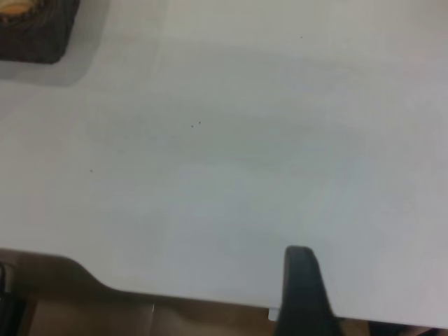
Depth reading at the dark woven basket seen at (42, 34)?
Approximately 403 mm.
